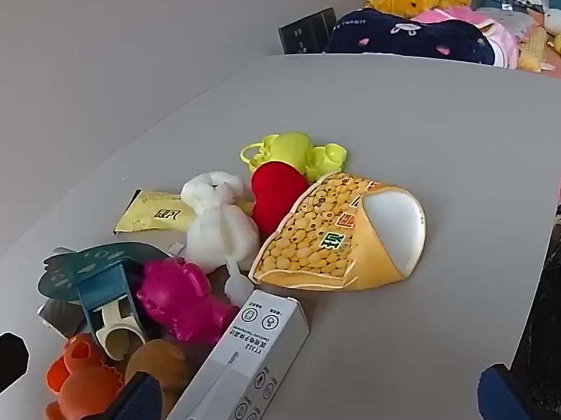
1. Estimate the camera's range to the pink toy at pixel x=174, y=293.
~19.3 cm.
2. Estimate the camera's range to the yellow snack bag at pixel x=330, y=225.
~22.9 cm.
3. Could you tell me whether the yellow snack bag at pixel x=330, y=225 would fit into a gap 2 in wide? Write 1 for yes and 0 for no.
0
